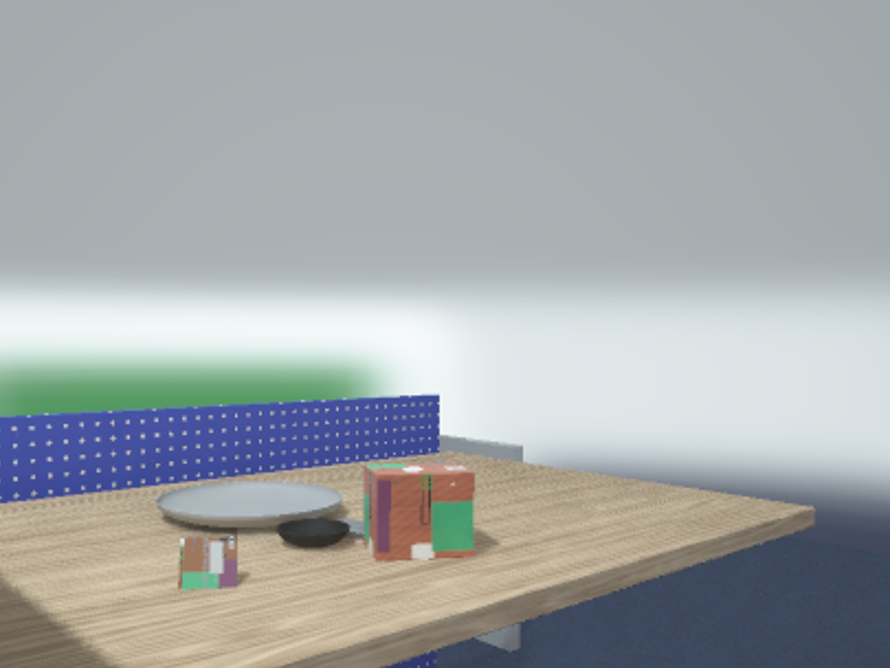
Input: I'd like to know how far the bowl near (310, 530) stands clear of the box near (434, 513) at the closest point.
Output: 0.015 meters
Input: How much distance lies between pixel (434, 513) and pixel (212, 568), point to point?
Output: 0.246 meters
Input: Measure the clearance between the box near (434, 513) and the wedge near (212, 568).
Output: 0.154 meters
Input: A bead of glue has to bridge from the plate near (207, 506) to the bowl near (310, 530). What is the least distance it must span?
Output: 0.016 meters
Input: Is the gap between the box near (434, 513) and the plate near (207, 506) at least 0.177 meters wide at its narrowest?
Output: No
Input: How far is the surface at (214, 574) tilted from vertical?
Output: 34°
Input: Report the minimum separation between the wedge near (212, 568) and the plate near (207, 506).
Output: 0.174 meters
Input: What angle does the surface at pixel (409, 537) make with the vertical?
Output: 0°
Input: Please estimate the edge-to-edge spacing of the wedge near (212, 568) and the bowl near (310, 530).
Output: 0.111 meters
